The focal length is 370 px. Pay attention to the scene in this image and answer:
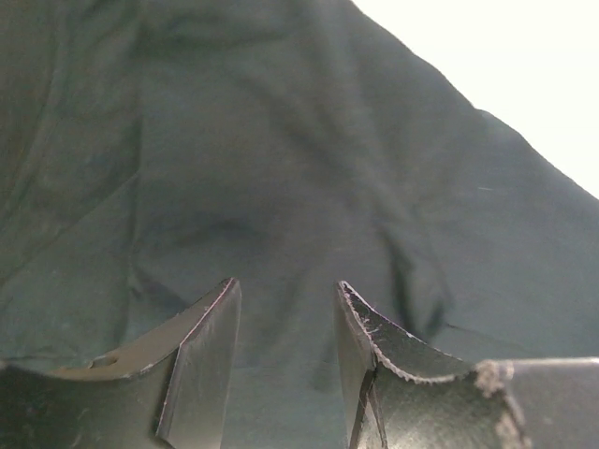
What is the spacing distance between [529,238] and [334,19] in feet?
0.630

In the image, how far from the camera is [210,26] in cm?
14.4

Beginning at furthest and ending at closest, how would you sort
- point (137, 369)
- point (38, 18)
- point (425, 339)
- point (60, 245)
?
point (425, 339)
point (60, 245)
point (38, 18)
point (137, 369)

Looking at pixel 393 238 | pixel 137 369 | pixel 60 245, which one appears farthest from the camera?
pixel 393 238

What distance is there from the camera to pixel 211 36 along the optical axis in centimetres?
14.6

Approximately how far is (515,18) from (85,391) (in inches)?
8.96

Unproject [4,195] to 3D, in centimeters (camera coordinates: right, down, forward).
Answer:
(-12.1, -1.3, 14.5)

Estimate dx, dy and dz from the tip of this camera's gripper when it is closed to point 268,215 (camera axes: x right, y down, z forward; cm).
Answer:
(-1.0, -3.0, 3.4)

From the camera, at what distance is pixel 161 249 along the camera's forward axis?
0.172m

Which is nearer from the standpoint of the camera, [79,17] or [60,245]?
[79,17]

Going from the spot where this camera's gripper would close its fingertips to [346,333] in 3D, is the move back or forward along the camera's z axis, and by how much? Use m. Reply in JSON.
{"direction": "back", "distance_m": 0.054}

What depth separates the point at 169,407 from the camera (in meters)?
0.065

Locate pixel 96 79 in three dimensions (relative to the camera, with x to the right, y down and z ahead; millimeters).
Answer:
(-81, -57, 140)

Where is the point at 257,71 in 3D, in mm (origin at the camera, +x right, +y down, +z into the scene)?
(-20, -67, 155)

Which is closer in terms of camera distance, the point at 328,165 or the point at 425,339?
the point at 328,165

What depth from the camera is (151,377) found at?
58mm

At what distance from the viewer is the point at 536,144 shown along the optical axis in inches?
8.49

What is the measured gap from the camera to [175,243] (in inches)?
6.83

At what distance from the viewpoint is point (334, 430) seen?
0.854ft

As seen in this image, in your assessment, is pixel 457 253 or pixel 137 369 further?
pixel 457 253

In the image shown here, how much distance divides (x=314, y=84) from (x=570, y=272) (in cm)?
24.6

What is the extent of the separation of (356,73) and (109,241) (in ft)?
0.449

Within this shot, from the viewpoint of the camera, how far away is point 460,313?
9.95 inches

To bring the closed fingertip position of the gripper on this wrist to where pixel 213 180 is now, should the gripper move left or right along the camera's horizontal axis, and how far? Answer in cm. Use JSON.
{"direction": "left", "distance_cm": 3.4}

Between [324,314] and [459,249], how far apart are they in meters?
0.095

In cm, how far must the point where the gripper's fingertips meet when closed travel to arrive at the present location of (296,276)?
5.3

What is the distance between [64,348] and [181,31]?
0.515 feet
